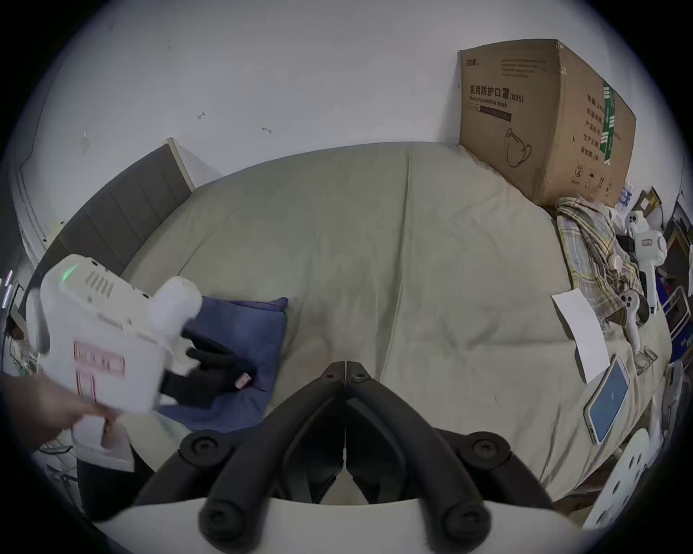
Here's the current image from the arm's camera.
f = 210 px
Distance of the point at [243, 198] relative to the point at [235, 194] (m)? About 0.088 m.
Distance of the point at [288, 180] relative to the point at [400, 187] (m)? About 0.368 m.
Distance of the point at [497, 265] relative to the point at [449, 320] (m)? About 0.139 m.
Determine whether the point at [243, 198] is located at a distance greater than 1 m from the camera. No.
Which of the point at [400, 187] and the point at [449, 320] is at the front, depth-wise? The point at [449, 320].
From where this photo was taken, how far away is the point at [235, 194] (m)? About 0.636 m.
